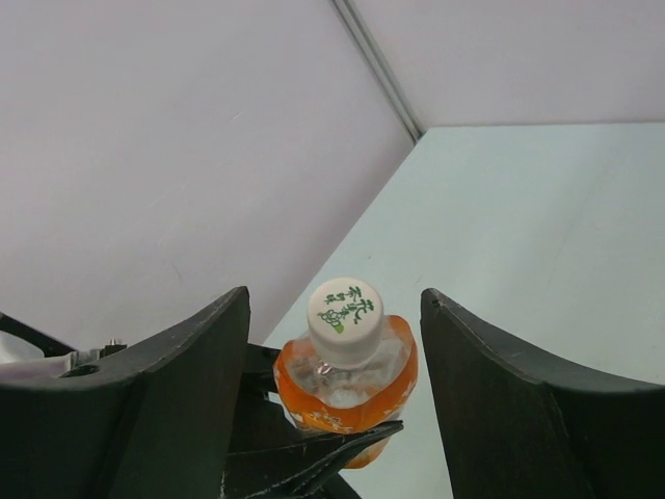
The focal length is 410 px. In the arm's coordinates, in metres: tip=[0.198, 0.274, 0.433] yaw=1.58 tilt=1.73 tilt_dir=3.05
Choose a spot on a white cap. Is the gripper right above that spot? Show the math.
White cap: at (345, 307)
Spot straight below the gripper: (340, 304)
Error right in the picture ~ 0.002 m
Error up in the picture ~ -0.002 m
Picture right, in the arm's axes = (cos(yaw), sin(yaw)) = (cos(1.58), sin(1.58)) = (-0.009, 1.000)
Picture up, in the arm's axes = (-sin(yaw), cos(yaw)) = (-1.000, -0.009)
Move = error right * picture right + error up * picture up = 0.002 * (-0.009, 1.000) + (-0.002) * (-1.000, -0.009) = (0.002, 0.002) m
New position = tip + move = (0.198, 0.274) + (0.002, 0.002) = (0.200, 0.276) m
Distance to move = sqrt(0.002**2 + 0.002**2) = 0.003 m
Lined up (within 0.02 m)? 0.003 < 0.02, so yes
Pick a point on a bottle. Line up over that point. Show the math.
Bottle: at (347, 374)
Spot straight below the gripper: (340, 304)
Error right in the picture ~ -0.017 m
Error up in the picture ~ -0.007 m
Picture right, in the arm's axes = (cos(yaw), sin(yaw)) = (cos(1.58), sin(1.58)) = (-0.009, 1.000)
Picture up, in the arm's axes = (-sin(yaw), cos(yaw)) = (-1.000, -0.009)
Move = error right * picture right + error up * picture up = -0.017 * (-0.009, 1.000) + (-0.007) * (-1.000, -0.009) = (0.007, -0.017) m
New position = tip + move = (0.198, 0.274) + (0.007, -0.017) = (0.205, 0.257) m
Distance to move = sqrt(0.007**2 + (-0.017)**2) = 0.018 m
Lined up already (within 0.02 m)? 0.018 < 0.02, so yes
